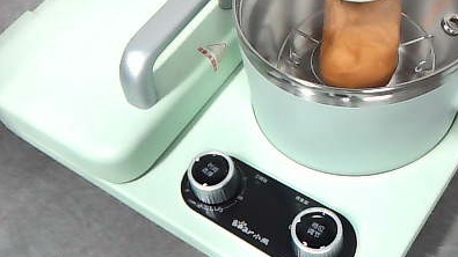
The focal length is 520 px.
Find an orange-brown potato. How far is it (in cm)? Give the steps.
Location: (360, 31)
Edge pixels: (322, 39), (399, 39)
Size in the image = 399 - 322 = 77 px
Physical size ≈ 4.7 cm
Distance from the camera = focal length × physical size / size in the image = 520 × 4.7 / 77 = 31.7 cm
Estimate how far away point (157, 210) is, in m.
0.374
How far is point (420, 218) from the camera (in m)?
0.347
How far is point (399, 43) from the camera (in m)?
0.350
